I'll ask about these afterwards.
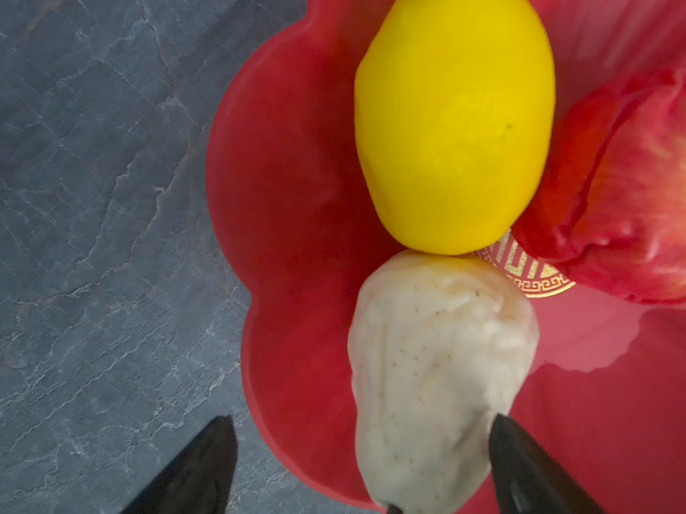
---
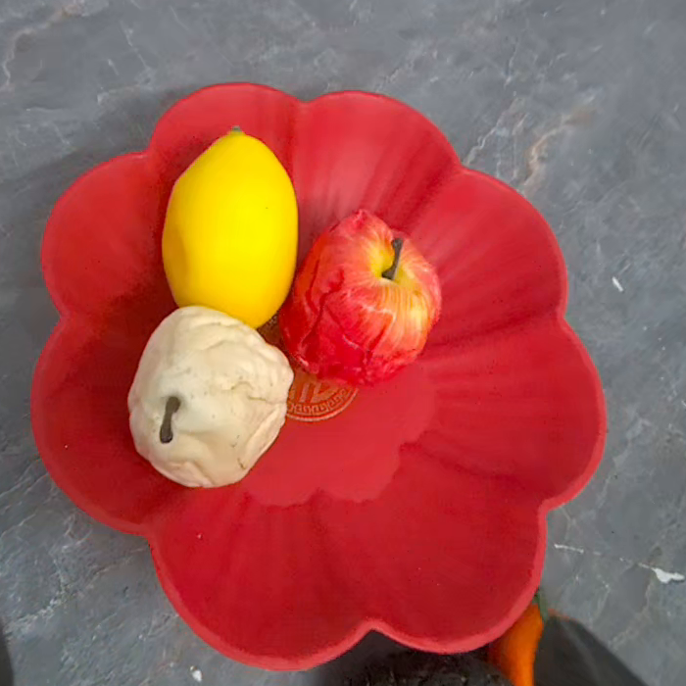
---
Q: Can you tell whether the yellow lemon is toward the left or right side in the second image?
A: left
